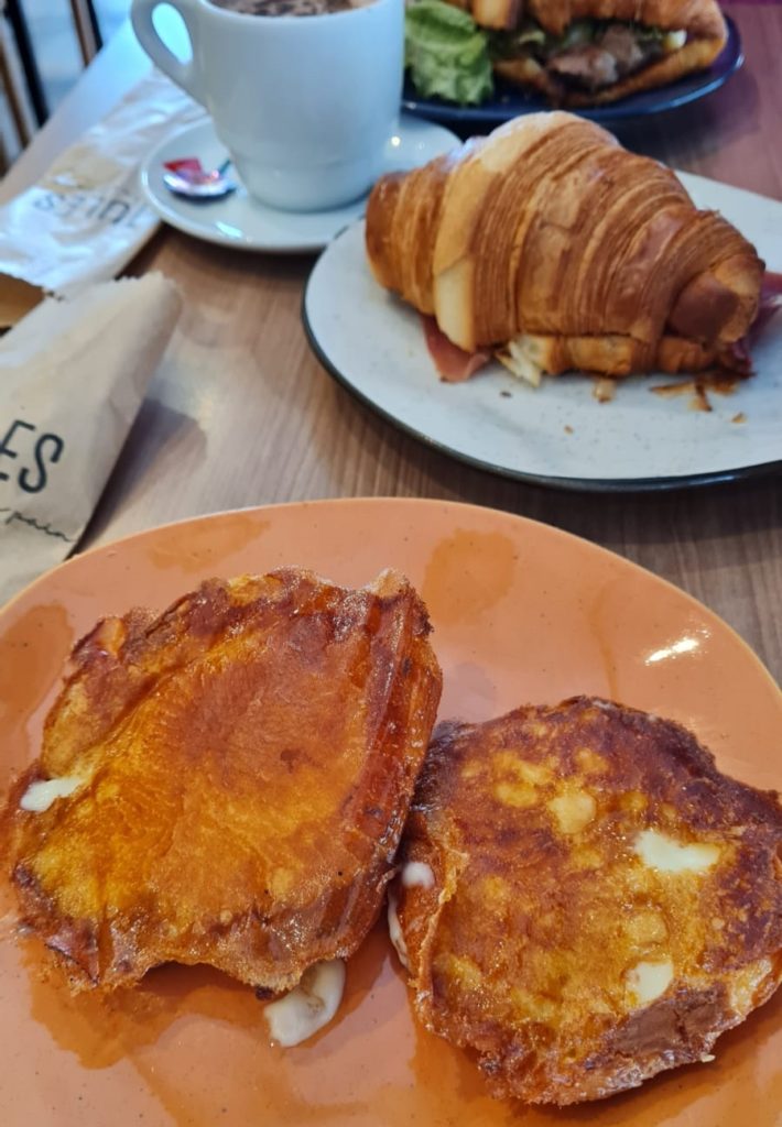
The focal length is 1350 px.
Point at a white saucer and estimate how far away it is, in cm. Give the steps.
Position in the image: (257, 216)
Endpoints: (152, 206), (457, 143)
Apparent size = sqrt((457 - 152)^2 + (206 - 143)^2) = 311 px
Real size ≈ 13.7 cm
Distance = focal length * real size / apparent size = 1350 * 13.7 / 311 = 59.5 cm
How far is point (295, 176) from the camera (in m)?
0.573
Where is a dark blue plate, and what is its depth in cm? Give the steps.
Position in the image: (601, 113)
Endpoints: (409, 110), (740, 63)
Apparent size = sqrt((740 - 409)^2 + (110 - 63)^2) = 334 px
Real size ≈ 15.7 cm
Distance = focal length * real size / apparent size = 1350 * 15.7 / 334 = 63.5 cm
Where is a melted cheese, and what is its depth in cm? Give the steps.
Position in the image: (307, 1004)
Endpoints: (273, 1041), (343, 963)
Apparent size = sqrt((343 - 273)^2 + (1041 - 963)^2) = 105 px
Real size ≈ 2.8 cm
Distance = focal length * real size / apparent size = 1350 * 2.8 / 105 = 36.0 cm
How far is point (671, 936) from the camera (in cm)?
34.3
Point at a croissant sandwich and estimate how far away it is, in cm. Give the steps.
Position in the image: (563, 253)
Endpoints: (370, 203), (756, 304)
Apparent size = sqrt((756 - 370)^2 + (304 - 203)^2) = 399 px
Real size ≈ 14.5 cm
Distance = focal length * real size / apparent size = 1350 * 14.5 / 399 = 49.1 cm
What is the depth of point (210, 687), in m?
0.374
